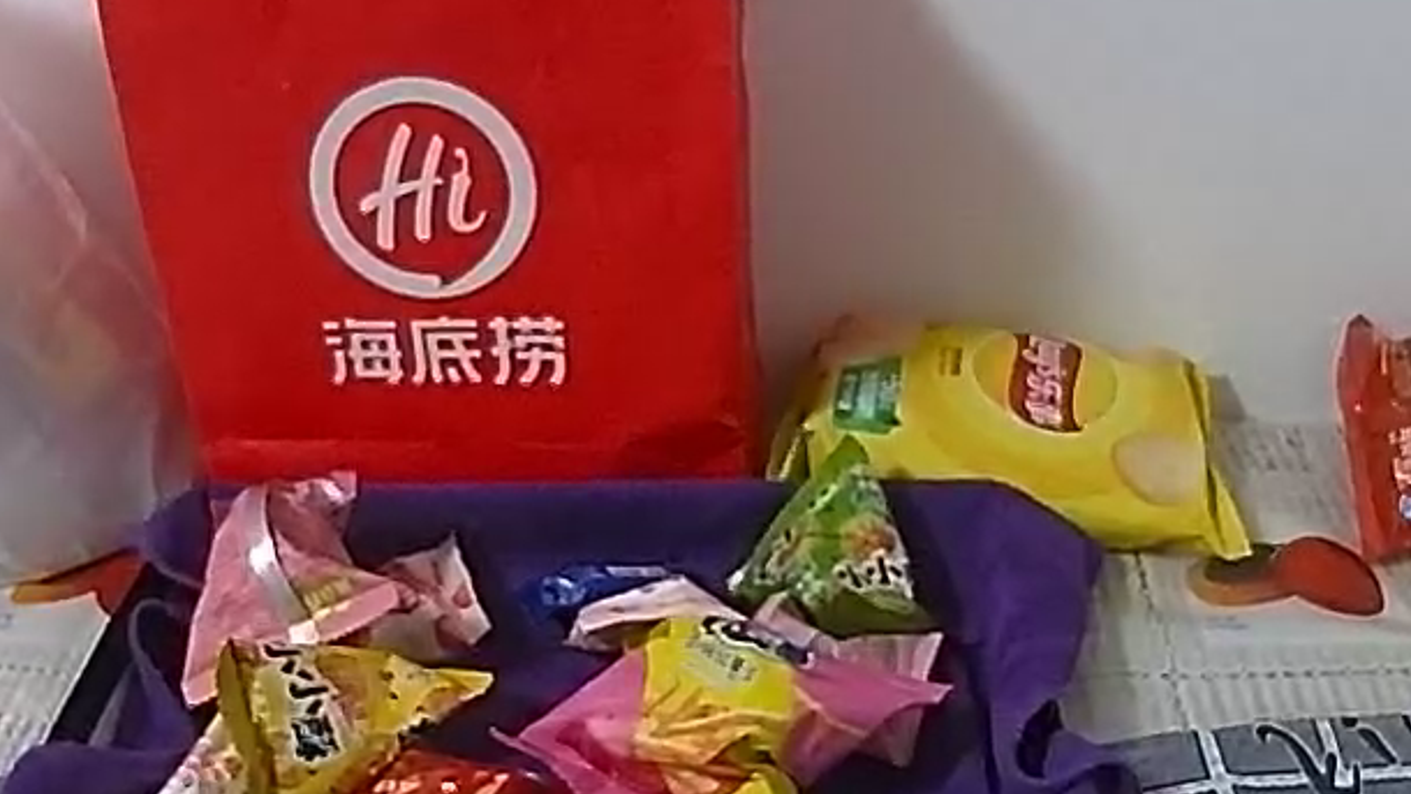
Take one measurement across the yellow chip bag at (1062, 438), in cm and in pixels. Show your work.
True span ≈ 16.8 cm
Opposite edges: (797, 404), (1209, 458)
Span in the image = √((1209 − 797)² + (458 − 404)²) = 416 px
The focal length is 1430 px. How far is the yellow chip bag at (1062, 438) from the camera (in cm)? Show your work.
Depth = focal length × true span ÷ span in the image = 1430 × 16.8 ÷ 416 = 57.8 cm
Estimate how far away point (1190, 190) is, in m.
0.60
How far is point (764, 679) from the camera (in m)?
0.40
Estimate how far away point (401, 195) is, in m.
0.47
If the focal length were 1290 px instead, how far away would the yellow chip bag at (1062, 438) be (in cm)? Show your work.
Depth = focal length × true span ÷ span in the image = 1290 × 16.8 ÷ 416 = 52.1 cm
